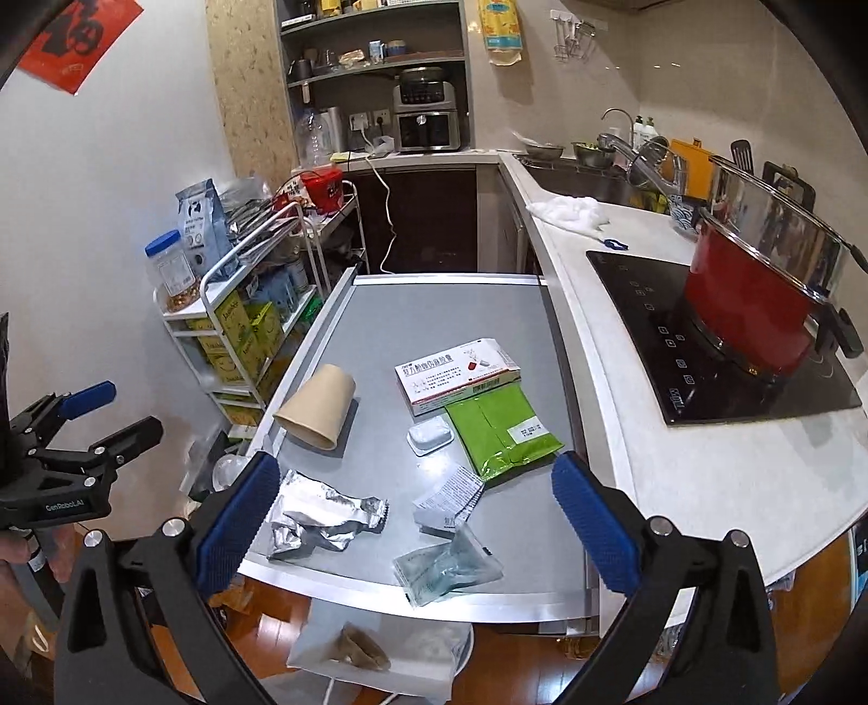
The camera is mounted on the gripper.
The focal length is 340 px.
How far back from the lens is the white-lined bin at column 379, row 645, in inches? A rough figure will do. roughly 19 inches
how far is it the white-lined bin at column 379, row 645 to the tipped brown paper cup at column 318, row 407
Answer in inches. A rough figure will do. roughly 20 inches
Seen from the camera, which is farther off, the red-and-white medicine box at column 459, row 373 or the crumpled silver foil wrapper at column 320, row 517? the red-and-white medicine box
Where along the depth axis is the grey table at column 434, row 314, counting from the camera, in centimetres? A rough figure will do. roughly 53 centimetres
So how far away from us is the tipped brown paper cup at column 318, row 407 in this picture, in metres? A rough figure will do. roughly 0.35 metres
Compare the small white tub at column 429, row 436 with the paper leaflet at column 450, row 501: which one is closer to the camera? the paper leaflet
